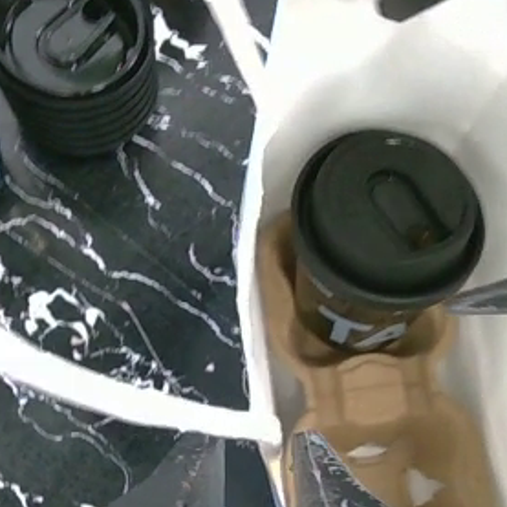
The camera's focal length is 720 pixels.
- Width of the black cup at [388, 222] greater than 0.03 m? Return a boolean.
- True
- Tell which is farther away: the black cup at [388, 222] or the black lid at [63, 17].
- The black lid.
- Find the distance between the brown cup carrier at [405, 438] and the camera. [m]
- 0.372 m.
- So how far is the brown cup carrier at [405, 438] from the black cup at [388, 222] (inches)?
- 4.8 in.
